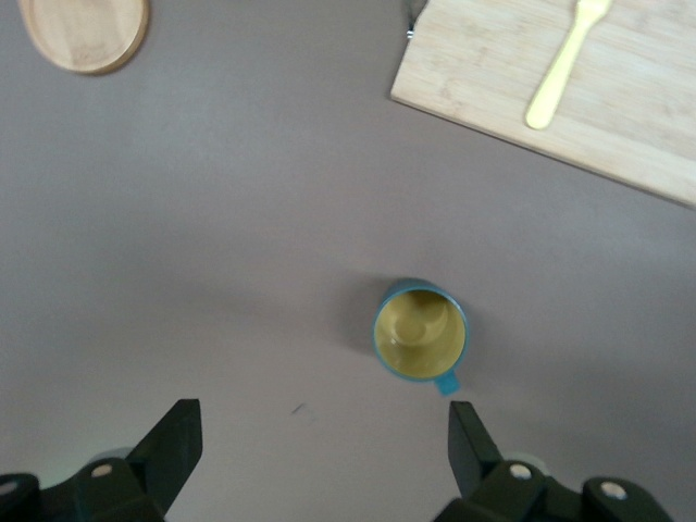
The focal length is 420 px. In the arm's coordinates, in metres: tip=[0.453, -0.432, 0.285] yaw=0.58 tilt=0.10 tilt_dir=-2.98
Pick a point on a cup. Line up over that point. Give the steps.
Cup: pixel (419, 326)
Going straight down, the gripper lands at: (366, 309)
Error right in the picture ≈ 0.056 m
Error up in the picture ≈ -0.017 m
Picture right, in the arm's axes = (cos(yaw), sin(yaw)) = (cos(0.58), sin(0.58)) = (0.836, 0.548)
Picture up, in the arm's axes = (-sin(yaw), cos(yaw)) = (-0.548, 0.836)
Move = error right × picture right + error up × picture up = 0.056 × (0.836, 0.548) + (-0.017) × (-0.548, 0.836) = (0.056, 0.016) m
Target = tip + move = (0.453, -0.432) + (0.056, 0.016) = (0.509, -0.416) m
Length of the move = √(0.056² + 0.016²) = 0.058 m
Already lined up (within 0.02 m)? 0.058 ≥ 0.02, so no
